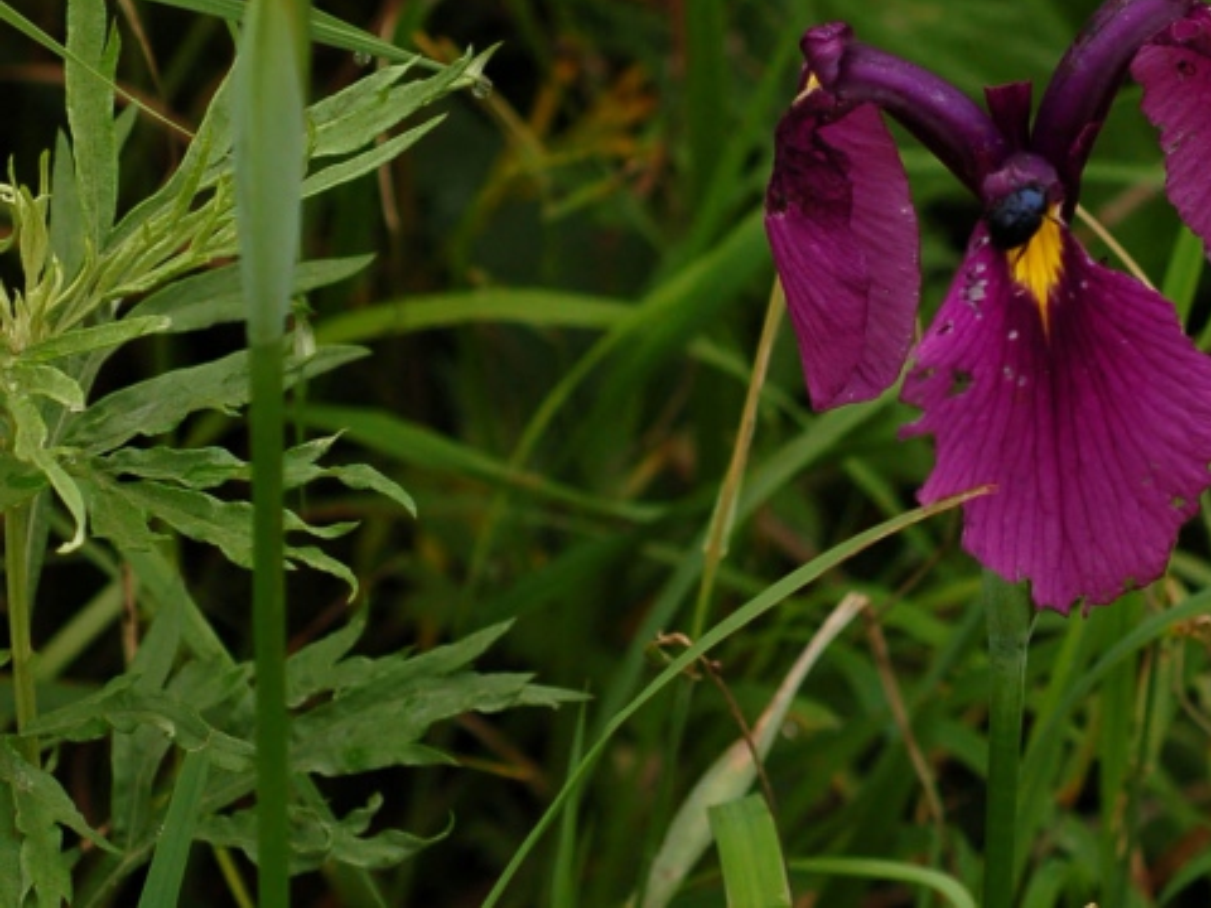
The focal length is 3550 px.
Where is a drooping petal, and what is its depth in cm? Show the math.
Position in the image: (1068, 419)
Opposite edges: (982, 228), (1123, 591)
Apparent span = √((1123 - 982)² + (591 - 228)²) = 389 px
Real span ≈ 6.8 cm
Depth = focal length · real span / apparent span = 3550 · 6.8 / 389 = 62.1 cm
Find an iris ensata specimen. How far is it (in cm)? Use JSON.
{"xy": [1030, 286], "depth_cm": 62.8}
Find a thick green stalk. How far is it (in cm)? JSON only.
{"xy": [266, 314], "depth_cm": 53.8}
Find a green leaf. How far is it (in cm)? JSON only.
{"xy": [87, 69], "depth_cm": 64.4}
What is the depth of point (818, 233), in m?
0.657
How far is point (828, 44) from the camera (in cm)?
65.8
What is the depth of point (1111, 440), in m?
0.616
